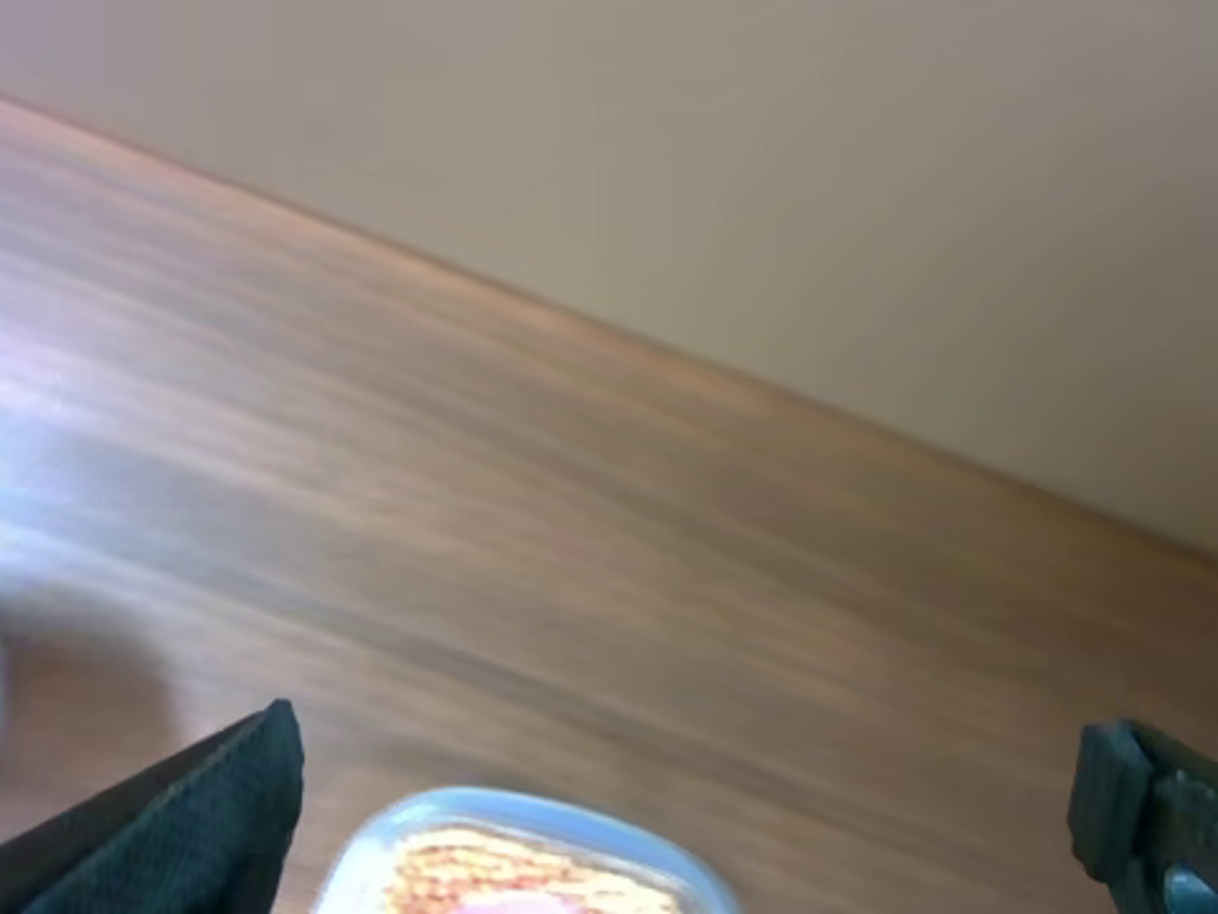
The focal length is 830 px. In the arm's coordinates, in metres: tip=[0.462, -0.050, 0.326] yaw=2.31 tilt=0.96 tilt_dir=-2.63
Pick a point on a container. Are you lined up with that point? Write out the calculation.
Container: pixel (425, 841)
Spot straight below the gripper: (487, 854)
Gap right in the image ≈ -0.026 m
Gap up in the image ≈ 0.003 m
Image right, in the arm's axes = (cos(yaw), sin(yaw)) = (cos(2.31), sin(2.31)) = (-0.674, 0.739)
Image up, in the arm's axes = (-sin(yaw), cos(yaw)) = (-0.739, -0.674)
Move = gap right × image right + gap up × image up = -0.026 × (-0.674, 0.739) + 0.003 × (-0.739, -0.674) = (0.015, -0.021) m
Target = tip + move = (0.462, -0.050) + (0.015, -0.021) = (0.477, -0.071) m
Distance to move = √(0.015² + (-0.021)²) = 0.026 m
Lined up (within 0.02 m)? 0.026 ≥ 0.02, so no
